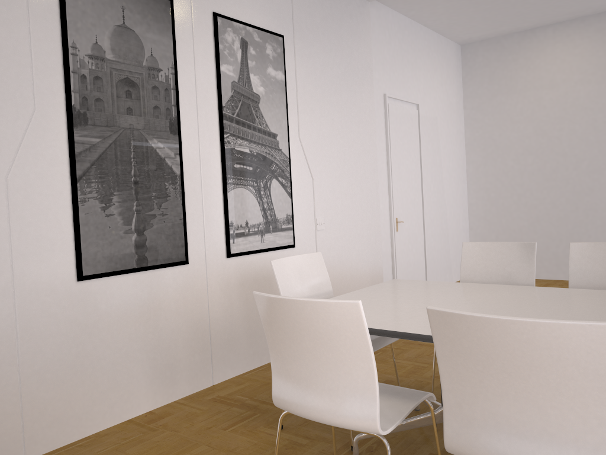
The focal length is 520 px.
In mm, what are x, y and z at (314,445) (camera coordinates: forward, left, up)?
(2697, -59, -1177)

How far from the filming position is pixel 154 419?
314 cm

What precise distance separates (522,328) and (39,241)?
95.8 inches

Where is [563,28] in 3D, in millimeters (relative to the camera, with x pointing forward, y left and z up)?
(7056, -3506, 2522)

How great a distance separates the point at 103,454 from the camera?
2730mm

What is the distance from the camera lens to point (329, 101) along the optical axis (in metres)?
4.90

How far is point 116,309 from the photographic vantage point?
3.12 meters

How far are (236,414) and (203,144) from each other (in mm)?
1801

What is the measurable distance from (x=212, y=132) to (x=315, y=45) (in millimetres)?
1570

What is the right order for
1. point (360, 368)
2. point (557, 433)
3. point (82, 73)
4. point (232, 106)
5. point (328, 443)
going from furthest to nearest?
1. point (232, 106)
2. point (82, 73)
3. point (328, 443)
4. point (360, 368)
5. point (557, 433)

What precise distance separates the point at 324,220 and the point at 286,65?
1.40 metres

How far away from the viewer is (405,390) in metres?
2.10

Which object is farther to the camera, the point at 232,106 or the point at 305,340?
the point at 232,106

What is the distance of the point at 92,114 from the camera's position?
9.89ft

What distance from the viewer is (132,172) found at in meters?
3.21

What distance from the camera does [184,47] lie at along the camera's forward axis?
357 centimetres

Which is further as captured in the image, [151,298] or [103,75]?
[151,298]

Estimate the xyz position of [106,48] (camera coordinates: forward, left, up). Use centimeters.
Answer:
(310, 116, 99)

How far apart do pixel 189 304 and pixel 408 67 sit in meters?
4.39

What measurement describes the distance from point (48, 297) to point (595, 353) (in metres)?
2.58

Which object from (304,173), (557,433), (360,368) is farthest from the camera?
(304,173)

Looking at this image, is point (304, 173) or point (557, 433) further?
point (304, 173)

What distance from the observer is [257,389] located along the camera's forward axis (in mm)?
3568
